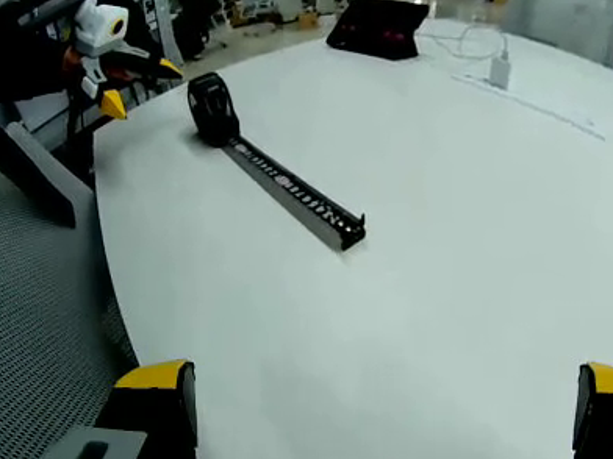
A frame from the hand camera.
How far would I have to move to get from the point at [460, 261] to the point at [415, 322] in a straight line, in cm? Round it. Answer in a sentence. A straight line from the point at [460, 261] to the point at [415, 322] would be 6cm long.
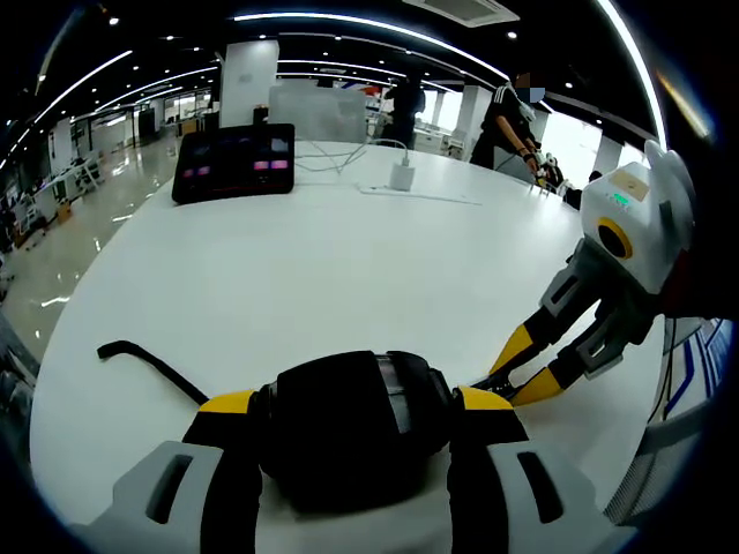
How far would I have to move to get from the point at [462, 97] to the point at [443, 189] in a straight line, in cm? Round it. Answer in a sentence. A straight line from the point at [462, 97] to the point at [443, 189] would be 637cm long.
